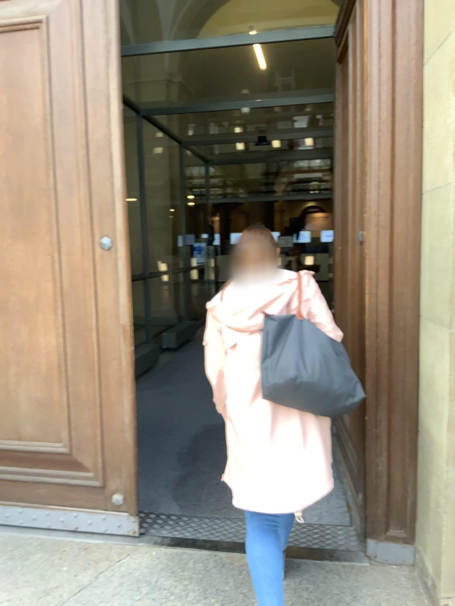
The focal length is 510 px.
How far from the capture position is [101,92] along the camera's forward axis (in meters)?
2.33

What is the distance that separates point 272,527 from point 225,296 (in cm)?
84

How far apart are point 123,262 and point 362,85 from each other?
132cm

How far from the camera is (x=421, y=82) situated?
2018 millimetres

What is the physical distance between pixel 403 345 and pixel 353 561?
1.02 metres

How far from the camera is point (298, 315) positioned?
1.88m

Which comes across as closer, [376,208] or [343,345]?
[376,208]

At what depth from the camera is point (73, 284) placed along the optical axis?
247cm

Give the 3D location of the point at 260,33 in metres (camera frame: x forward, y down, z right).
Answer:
(4.22, -2.22, 0.27)

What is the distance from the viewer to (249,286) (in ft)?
6.44

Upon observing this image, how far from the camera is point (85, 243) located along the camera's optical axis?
245 centimetres

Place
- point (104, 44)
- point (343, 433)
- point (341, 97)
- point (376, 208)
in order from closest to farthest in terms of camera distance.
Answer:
point (376, 208), point (104, 44), point (343, 433), point (341, 97)

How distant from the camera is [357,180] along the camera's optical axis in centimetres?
223

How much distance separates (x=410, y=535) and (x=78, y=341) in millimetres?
1778

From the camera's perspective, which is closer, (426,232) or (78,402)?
(426,232)

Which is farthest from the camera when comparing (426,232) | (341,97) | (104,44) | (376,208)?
(341,97)

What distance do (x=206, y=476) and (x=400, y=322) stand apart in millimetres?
1779

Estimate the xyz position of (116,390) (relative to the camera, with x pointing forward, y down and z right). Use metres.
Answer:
(2.49, 0.44, -0.55)

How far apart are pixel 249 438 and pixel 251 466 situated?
0.09m

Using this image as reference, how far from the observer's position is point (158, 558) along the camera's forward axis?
2383 mm

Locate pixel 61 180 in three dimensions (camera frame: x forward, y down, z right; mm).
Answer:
(2430, -578, -795)

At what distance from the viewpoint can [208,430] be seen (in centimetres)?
414
